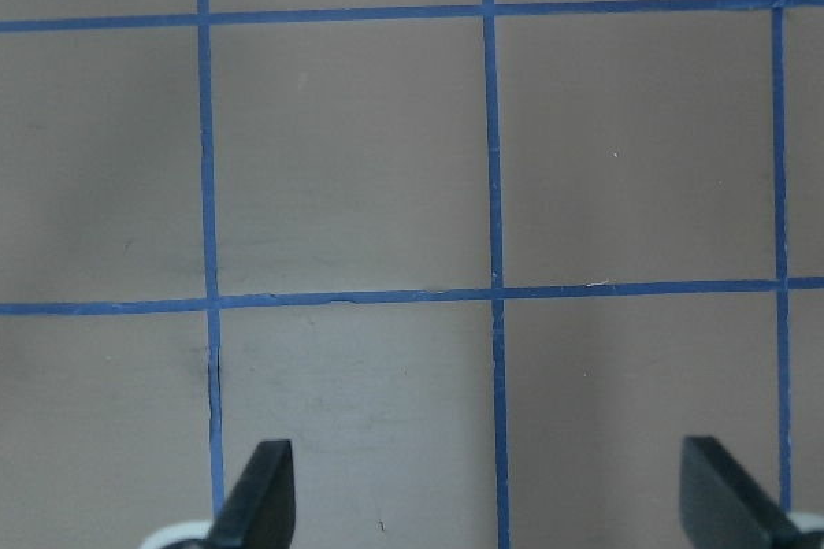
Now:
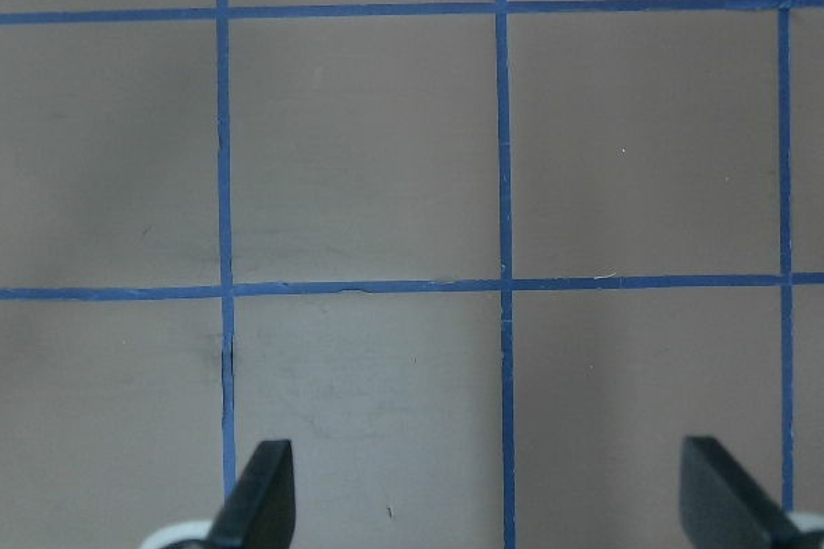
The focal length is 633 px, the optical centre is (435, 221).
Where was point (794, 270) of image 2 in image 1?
[790, 274]
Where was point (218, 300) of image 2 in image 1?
[203, 313]
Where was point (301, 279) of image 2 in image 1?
[288, 291]
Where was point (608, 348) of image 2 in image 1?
[602, 356]
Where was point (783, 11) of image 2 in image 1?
[777, 10]
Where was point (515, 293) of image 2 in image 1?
[506, 302]
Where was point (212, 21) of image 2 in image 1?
[194, 27]
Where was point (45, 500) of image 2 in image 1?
[31, 519]
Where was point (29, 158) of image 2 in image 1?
[8, 170]
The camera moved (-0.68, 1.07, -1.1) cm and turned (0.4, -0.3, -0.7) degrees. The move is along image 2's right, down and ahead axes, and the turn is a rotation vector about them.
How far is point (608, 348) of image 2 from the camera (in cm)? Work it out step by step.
Match in image 1: (602, 356)
Lens distortion: small
Corrected for the turn = (602, 356) rotated by (-0.4, 0.3, 0.7) degrees = (604, 363)
Disparity in y = 363 - 348 = 15 px
Pixels from centre = 363 - 221 = 142 px
Depth = (focal length * move down - pixels from centre * move ahead) / disparity = (633 * 1.07 - 142 * (-1.1)) / 15 = (677.31 - (-156.2)) / 15 = 833.51 / 15 = 55.6 cm
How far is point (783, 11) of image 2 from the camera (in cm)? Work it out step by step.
Match in image 1: (777, 10)
Lens distortion: small
Corrected for the turn = (777, 10) rotated by (-0.4, 0.3, 0.7) degrees = (783, 19)
Disparity in y = 19 - 11 = 8 px, too small to triangulate
Depth ~ 54.3 cm
